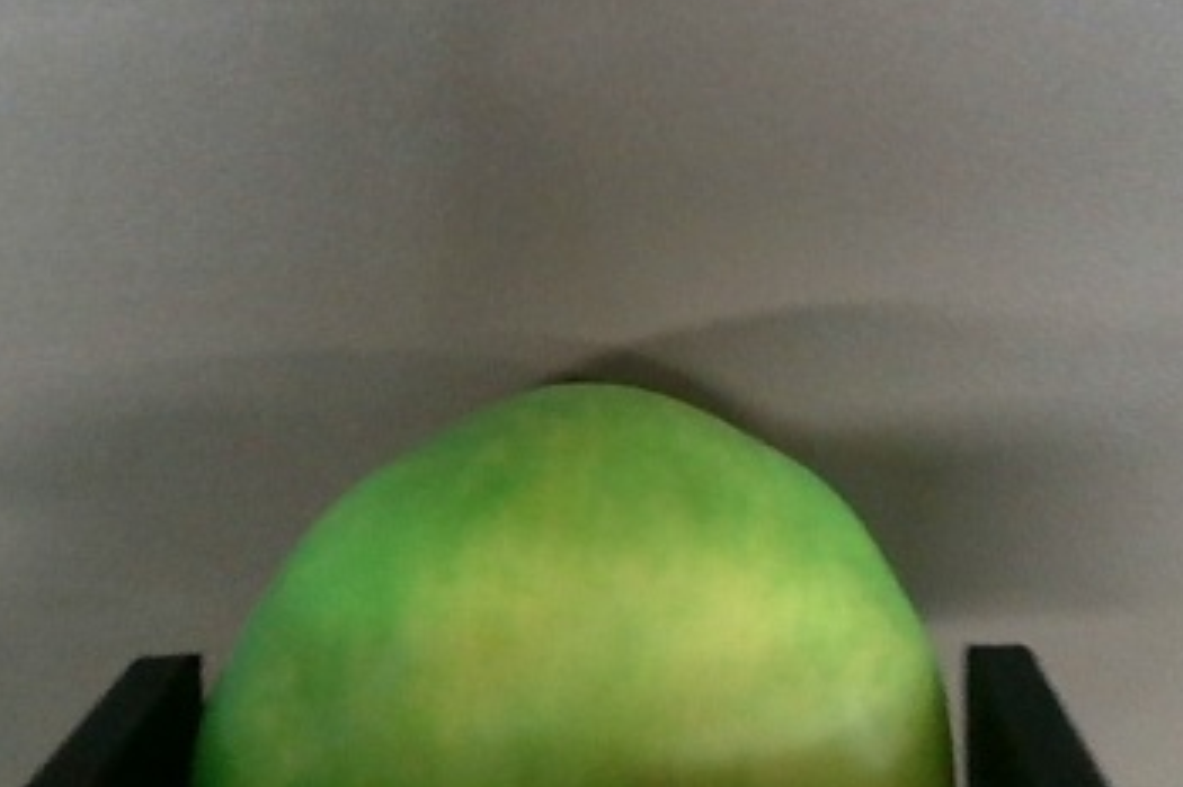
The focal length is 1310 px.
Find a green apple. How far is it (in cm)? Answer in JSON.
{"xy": [579, 721], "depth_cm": 11.4}
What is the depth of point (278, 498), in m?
0.174
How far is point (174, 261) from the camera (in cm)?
16.1
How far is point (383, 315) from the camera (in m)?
0.163
